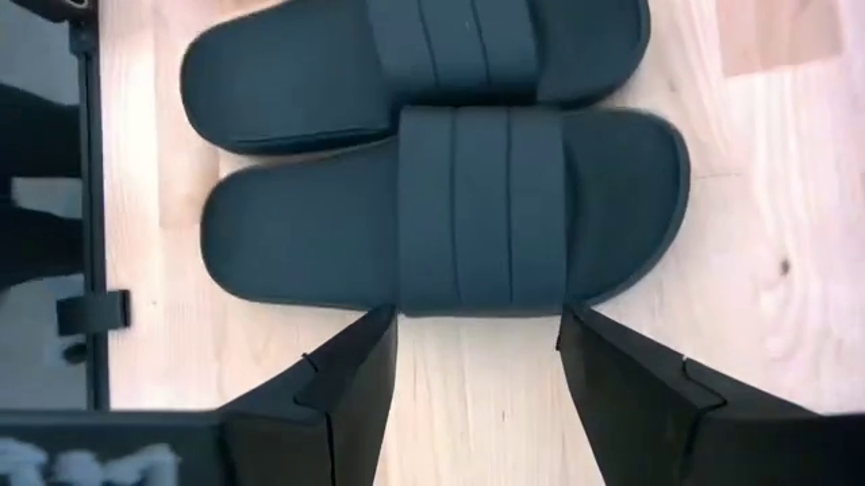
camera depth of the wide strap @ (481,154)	18 cm
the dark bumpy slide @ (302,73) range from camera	23 cm
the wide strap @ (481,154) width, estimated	7 cm
